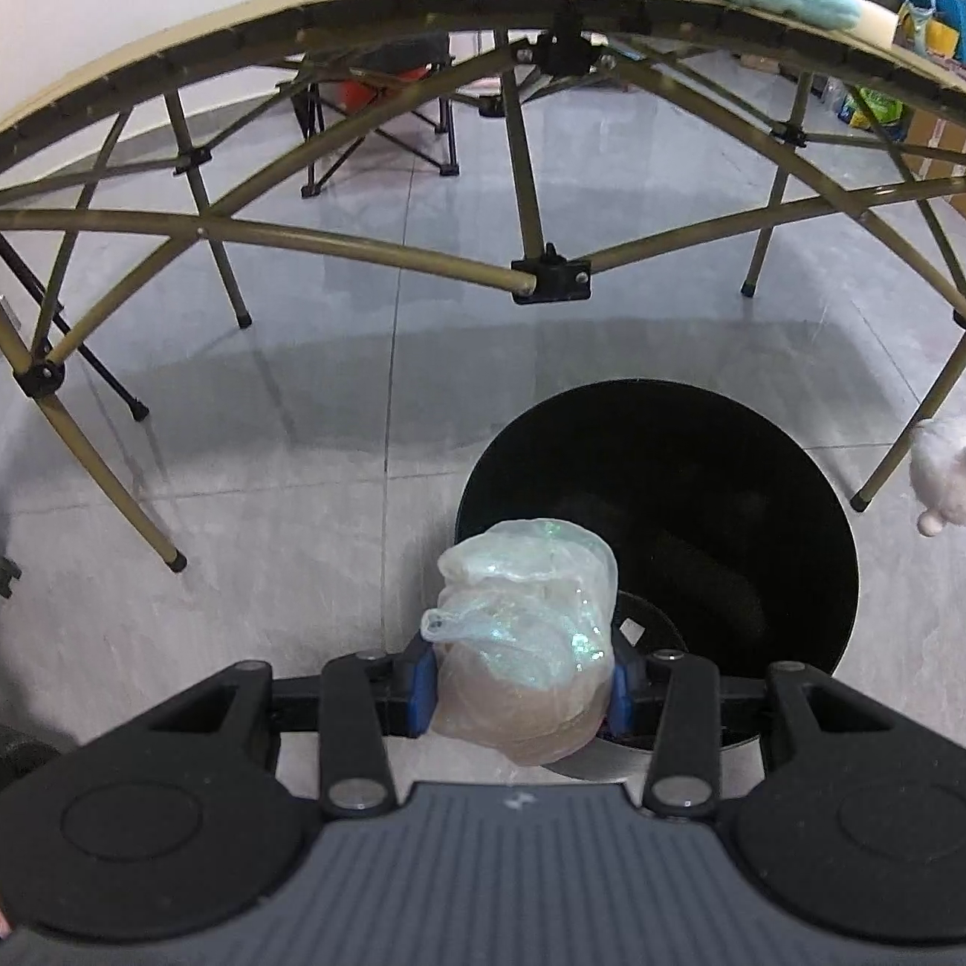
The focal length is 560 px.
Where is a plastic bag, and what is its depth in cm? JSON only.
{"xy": [526, 640], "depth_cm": 11.6}
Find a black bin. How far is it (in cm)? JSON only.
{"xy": [747, 476], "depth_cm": 34.2}
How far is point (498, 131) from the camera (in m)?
1.231
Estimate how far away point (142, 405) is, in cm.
66.3
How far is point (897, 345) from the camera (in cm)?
79.9
